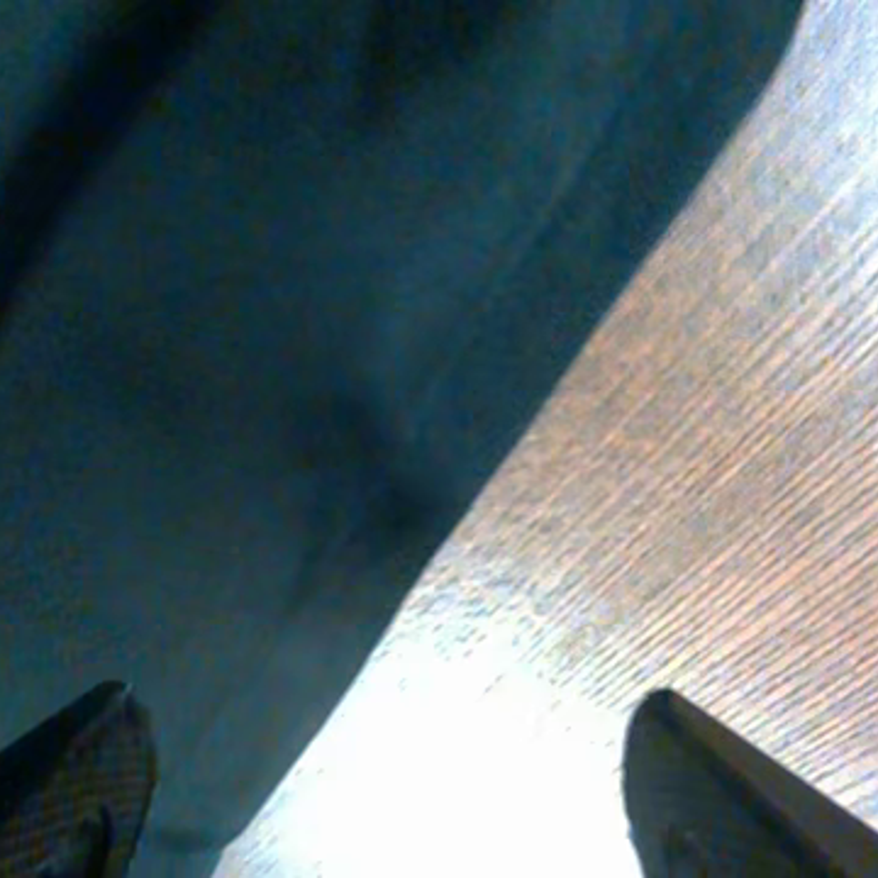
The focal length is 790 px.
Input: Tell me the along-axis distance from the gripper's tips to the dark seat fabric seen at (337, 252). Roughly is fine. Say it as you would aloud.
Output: four centimetres
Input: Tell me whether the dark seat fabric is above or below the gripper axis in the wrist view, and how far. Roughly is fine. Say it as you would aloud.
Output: up five centimetres
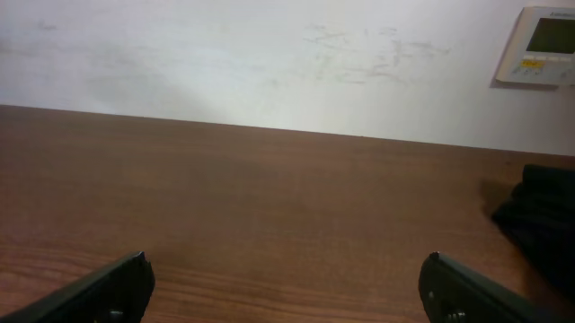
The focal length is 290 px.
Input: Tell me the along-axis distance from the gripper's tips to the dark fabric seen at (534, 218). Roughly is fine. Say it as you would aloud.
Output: twenty-two centimetres
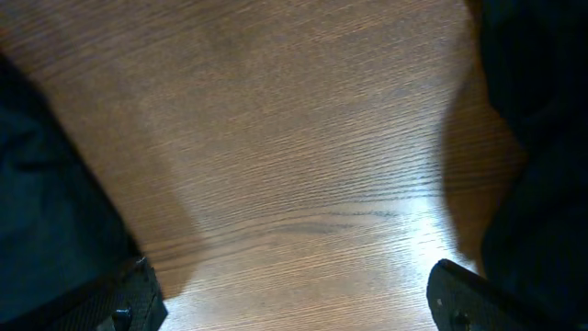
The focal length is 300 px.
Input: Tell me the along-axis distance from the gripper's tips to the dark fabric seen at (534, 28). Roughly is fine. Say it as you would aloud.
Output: eleven centimetres
